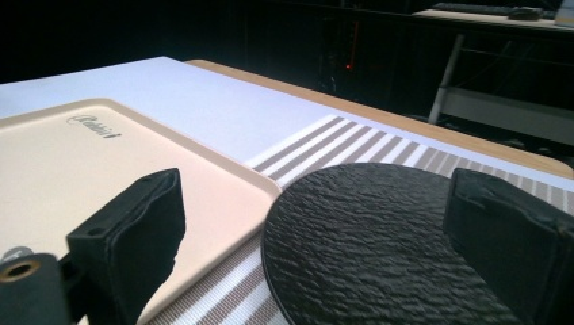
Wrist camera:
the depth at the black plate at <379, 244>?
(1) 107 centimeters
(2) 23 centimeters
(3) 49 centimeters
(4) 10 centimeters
2
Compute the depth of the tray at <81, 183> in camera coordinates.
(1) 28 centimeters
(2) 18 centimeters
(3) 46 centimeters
1
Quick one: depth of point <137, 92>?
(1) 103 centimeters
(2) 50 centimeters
2
